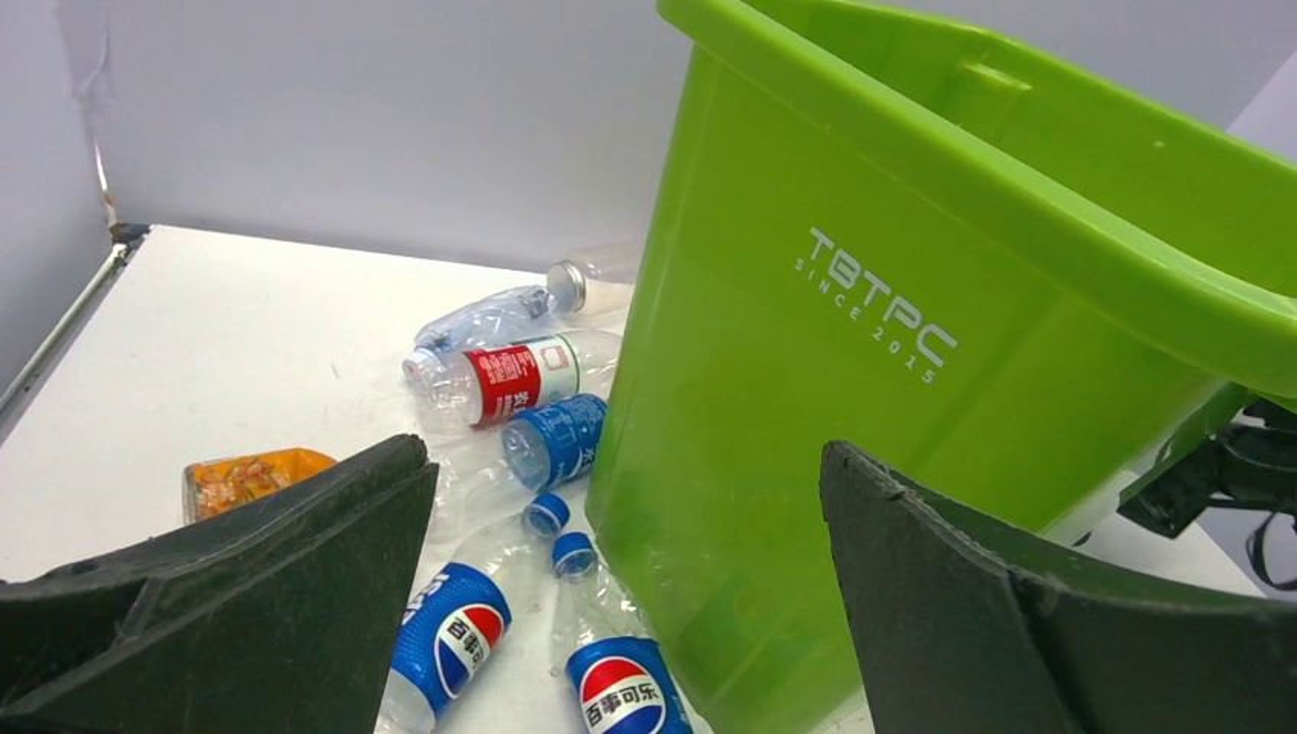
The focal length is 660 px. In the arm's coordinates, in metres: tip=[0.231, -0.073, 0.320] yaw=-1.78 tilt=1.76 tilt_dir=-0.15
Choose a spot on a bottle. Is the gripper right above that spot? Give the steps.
Bottle: at (606, 649)
Where the gripper would land: below the picture
Error right in the picture ≈ 0.054 m
Error up in the picture ≈ 0.098 m
Picture right, in the arm's axes = (cos(yaw), sin(yaw)) = (cos(-1.78), sin(-1.78)) = (-0.208, -0.978)
Picture up, in the arm's axes = (-sin(yaw), cos(yaw)) = (0.978, -0.208)
Move = error right * picture right + error up * picture up = 0.054 * (-0.208, -0.978) + 0.098 * (0.978, -0.208) = (0.085, -0.073) m
Target = tip + move = (0.231, -0.073) + (0.085, -0.073) = (0.316, -0.146) m
Distance to move = sqrt(0.085^2 + (-0.073)^2) = 0.112 m
Lined up (within 0.02 m)? 0.112 >= 0.02, so no
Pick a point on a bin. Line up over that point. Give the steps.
Bin: at (970, 271)
Where the gripper would land: below the picture
Error right in the picture ≈ 0.105 m
Error up in the picture ≈ 0.080 m
Picture right, in the arm's axes = (cos(yaw), sin(yaw)) = (cos(-1.78), sin(-1.78)) = (-0.208, -0.978)
Picture up, in the arm's axes = (-sin(yaw), cos(yaw)) = (0.978, -0.208)
Move = error right * picture right + error up * picture up = 0.105 * (-0.208, -0.978) + 0.080 * (0.978, -0.208) = (0.056, -0.119) m
Target = tip + move = (0.231, -0.073) + (0.056, -0.119) = (0.287, -0.192) m
Distance to move = sqrt(0.056^2 + (-0.119)^2) = 0.132 m
Lined up to begin with (within 0.02 m)? 0.132 >= 0.02, so no
